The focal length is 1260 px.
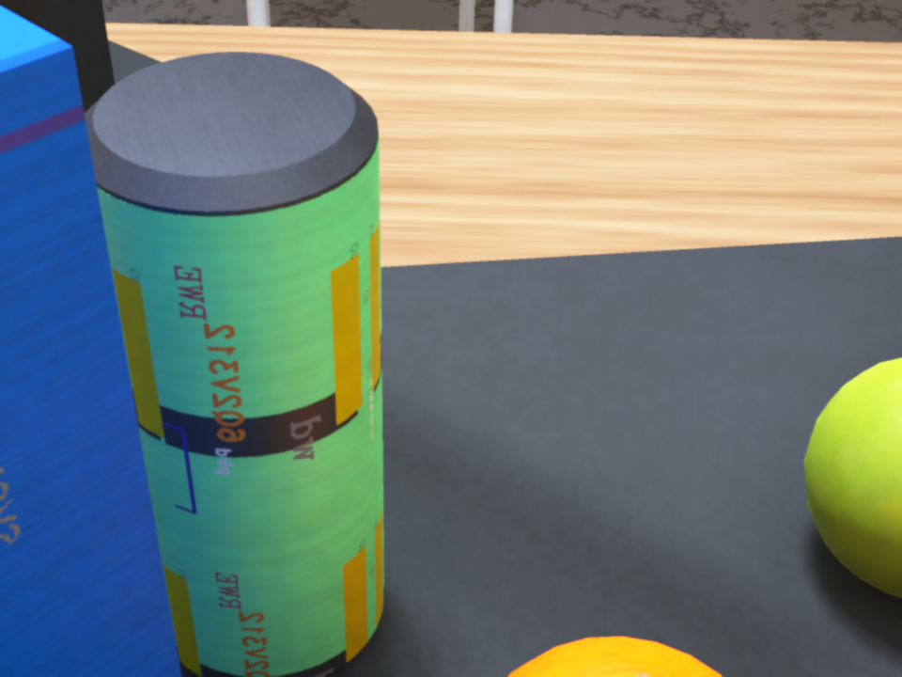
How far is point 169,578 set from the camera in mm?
265

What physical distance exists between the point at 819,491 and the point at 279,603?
0.423ft

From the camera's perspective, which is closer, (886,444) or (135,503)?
(135,503)

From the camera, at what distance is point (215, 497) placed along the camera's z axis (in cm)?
24.1

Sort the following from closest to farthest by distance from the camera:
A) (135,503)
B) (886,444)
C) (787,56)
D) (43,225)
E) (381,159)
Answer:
(43,225)
(135,503)
(886,444)
(381,159)
(787,56)

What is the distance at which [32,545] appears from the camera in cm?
15.8

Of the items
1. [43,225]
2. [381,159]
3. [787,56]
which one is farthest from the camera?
[787,56]

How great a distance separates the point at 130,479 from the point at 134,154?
0.06 metres

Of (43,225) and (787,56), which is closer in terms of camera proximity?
(43,225)

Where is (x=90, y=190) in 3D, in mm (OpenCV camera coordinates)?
(-40, -16, 140)

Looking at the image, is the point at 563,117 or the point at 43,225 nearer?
the point at 43,225

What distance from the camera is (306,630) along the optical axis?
26.9cm

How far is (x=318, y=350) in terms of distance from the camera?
0.23 m

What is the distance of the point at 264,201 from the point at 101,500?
0.197 feet

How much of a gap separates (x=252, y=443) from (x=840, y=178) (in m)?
0.31

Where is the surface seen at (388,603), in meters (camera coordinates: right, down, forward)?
(-0.015, 0.064, 0.305)

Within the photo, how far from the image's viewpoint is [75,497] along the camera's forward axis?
160 millimetres

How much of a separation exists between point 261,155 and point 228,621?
0.11m

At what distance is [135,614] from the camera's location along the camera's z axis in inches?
7.07

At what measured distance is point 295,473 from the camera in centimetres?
24.0

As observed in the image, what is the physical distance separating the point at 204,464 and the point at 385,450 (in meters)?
0.11

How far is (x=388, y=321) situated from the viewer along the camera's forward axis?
0.39 meters

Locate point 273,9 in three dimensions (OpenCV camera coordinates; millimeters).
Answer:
(-381, -706, 2711)
